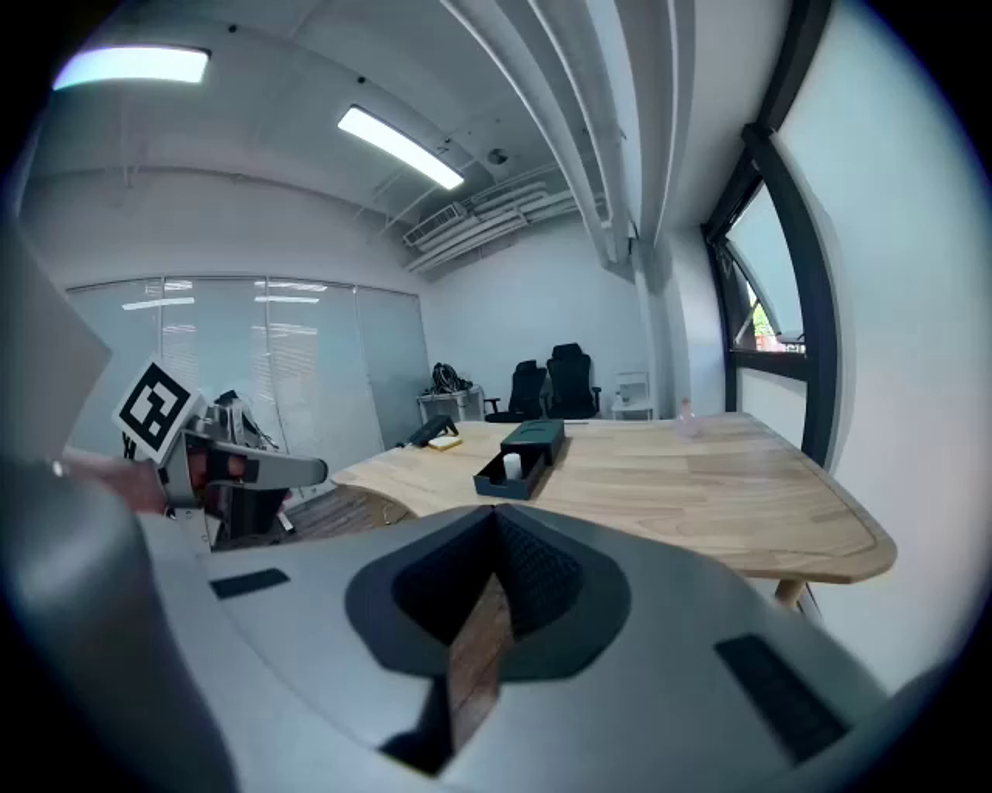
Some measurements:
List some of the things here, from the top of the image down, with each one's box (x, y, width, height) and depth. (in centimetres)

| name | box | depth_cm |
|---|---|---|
| black office chair | [547, 344, 54, 76] | 267.7 |
| black office chair | [485, 359, 62, 64] | 286.5 |
| white chair | [611, 372, 43, 48] | 239.2 |
| white side table | [417, 386, 68, 37] | 305.3 |
| clear plastic bottle | [676, 398, 23, 40] | 60.0 |
| dark green box | [501, 420, 65, 46] | 66.7 |
| white cylinder | [502, 452, 20, 28] | 55.5 |

